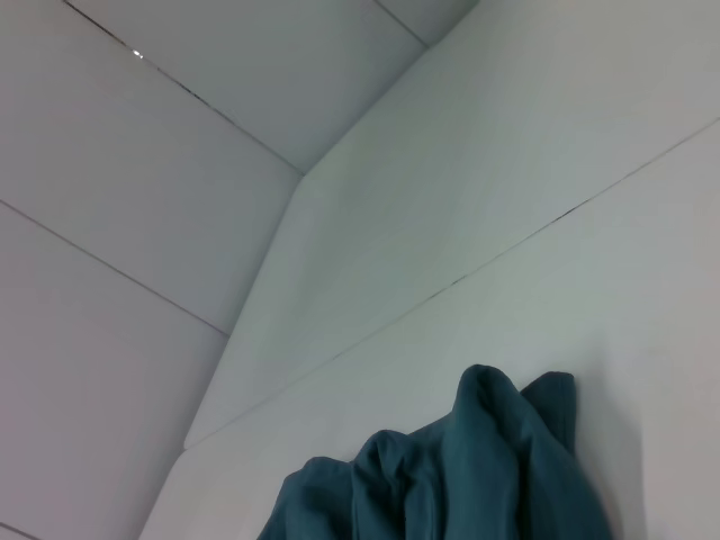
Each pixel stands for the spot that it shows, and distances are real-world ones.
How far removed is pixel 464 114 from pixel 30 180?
65.8cm

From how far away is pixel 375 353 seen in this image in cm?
60.6

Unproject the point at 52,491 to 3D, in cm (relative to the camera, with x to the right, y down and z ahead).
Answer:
(-40.8, 28.3, 89.3)

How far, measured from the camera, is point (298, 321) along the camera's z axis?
0.857 m

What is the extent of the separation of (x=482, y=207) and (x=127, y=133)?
0.759 meters

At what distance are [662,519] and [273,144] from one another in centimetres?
109.1

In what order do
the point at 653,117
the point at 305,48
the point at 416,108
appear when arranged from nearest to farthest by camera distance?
the point at 653,117 < the point at 416,108 < the point at 305,48

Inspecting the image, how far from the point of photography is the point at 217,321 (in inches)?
44.04

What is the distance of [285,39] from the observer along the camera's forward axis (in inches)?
43.24

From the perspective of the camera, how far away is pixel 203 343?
3.573ft

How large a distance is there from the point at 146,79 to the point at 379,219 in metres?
0.616

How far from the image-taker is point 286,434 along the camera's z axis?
0.674m

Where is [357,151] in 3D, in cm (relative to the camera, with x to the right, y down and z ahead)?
(-1.5, -20.1, 112.2)

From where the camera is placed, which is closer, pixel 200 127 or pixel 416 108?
pixel 416 108

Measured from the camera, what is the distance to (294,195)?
51.25 inches

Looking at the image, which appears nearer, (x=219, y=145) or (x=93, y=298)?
(x=93, y=298)

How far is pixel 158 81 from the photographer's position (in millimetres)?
1206

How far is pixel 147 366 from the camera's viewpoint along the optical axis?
102.4cm

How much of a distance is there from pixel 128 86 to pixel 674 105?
96.8 centimetres

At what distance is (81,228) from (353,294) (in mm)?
522

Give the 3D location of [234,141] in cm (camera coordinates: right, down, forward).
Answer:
(-24.3, -24.4, 126.0)

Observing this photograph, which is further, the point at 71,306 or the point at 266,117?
the point at 266,117

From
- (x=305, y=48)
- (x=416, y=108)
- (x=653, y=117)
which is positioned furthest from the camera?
(x=305, y=48)
